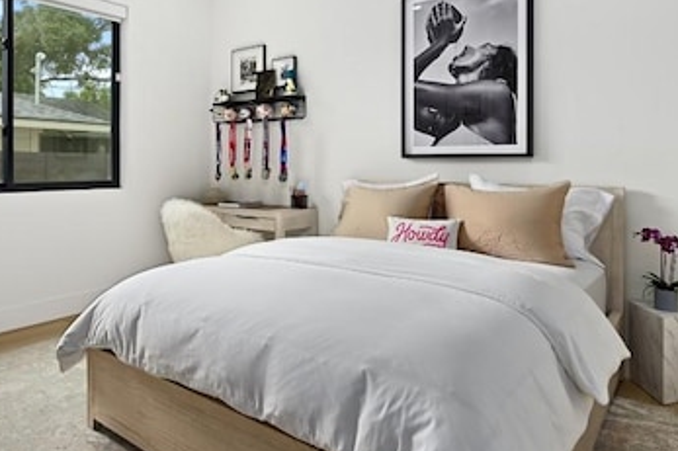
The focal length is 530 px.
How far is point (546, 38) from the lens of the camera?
2888mm

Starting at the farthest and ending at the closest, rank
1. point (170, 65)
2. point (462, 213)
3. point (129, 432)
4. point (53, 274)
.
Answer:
point (170, 65) > point (53, 274) > point (462, 213) > point (129, 432)

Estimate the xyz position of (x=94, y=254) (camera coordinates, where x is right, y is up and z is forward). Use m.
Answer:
(-1.70, -0.20, 3.50)

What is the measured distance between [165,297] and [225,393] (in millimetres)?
427

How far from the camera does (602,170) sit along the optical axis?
2828mm

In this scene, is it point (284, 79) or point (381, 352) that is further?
point (284, 79)

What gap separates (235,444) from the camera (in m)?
1.53

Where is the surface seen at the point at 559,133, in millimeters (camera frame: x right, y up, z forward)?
(1093, 487, 2917)

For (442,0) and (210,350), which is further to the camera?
(442,0)

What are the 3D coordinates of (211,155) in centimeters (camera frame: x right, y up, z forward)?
(-108, 59, 429)

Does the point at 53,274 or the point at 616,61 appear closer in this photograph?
the point at 616,61

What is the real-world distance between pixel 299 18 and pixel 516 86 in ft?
5.27

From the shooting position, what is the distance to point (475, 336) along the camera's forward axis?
142 cm

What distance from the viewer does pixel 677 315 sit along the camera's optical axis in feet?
8.44

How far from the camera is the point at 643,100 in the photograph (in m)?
2.70

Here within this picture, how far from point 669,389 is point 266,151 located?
2.66m

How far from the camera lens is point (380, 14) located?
11.1 ft

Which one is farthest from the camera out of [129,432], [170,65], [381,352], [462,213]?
[170,65]

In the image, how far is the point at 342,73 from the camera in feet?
11.7

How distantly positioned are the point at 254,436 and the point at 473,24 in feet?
8.24

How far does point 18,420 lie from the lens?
2017mm

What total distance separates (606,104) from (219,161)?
2.70 meters

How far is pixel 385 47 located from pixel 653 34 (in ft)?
4.51
